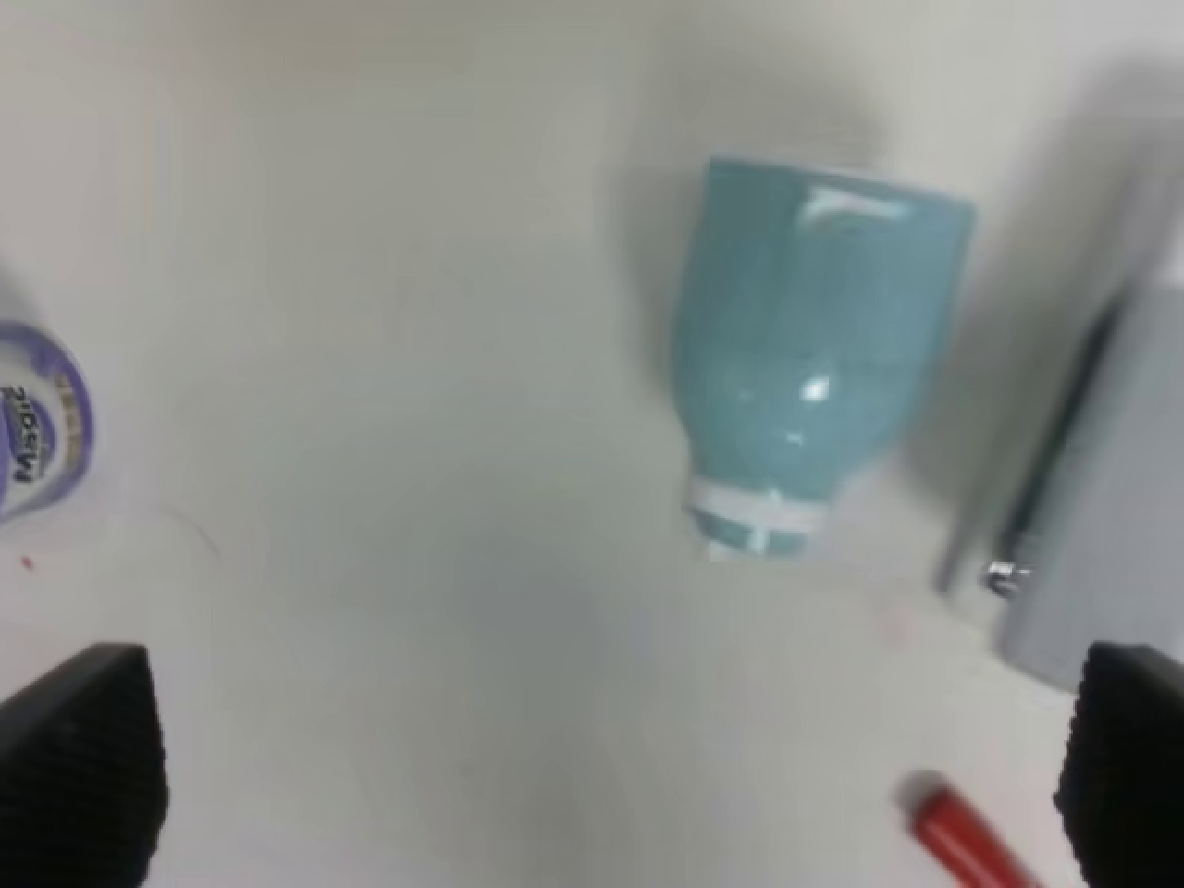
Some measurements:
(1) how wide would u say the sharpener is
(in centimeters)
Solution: 5.3 centimeters.
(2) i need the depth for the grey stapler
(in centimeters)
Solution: 22.8 centimeters.
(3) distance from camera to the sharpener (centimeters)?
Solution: 22.0 centimeters.
